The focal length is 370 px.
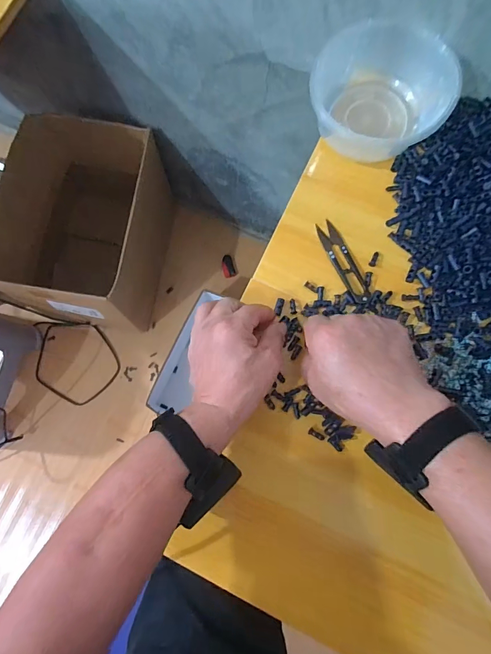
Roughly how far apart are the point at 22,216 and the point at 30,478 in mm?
621

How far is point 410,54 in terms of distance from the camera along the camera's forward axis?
0.42 meters

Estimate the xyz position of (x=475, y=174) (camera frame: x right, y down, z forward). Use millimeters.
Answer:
(244, -161, 428)

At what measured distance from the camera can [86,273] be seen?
974 mm

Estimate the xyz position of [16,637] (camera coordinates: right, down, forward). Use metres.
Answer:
(-0.134, 0.182, 0.197)

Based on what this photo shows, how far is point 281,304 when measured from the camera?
0.41m

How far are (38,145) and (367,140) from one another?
27.60 inches

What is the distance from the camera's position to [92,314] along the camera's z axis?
2.486 feet

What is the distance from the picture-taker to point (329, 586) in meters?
0.35

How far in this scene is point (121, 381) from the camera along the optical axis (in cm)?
89.5

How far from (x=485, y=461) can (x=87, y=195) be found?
948 mm

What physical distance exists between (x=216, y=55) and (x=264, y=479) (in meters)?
0.58

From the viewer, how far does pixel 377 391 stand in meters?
0.29

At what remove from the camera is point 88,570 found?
0.717 ft

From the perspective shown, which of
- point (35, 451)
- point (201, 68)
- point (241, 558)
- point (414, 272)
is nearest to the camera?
point (241, 558)

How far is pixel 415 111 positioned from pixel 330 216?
0.15 metres

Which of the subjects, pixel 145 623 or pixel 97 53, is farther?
pixel 97 53

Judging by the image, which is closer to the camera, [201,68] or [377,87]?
[377,87]

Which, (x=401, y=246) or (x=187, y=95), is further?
(x=187, y=95)

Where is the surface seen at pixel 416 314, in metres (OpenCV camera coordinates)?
(0.177, -0.012, 0.407)

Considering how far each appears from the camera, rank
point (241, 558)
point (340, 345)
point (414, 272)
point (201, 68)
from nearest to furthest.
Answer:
point (340, 345)
point (241, 558)
point (414, 272)
point (201, 68)

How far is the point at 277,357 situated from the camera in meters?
0.35

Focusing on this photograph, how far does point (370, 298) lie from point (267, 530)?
0.26 m
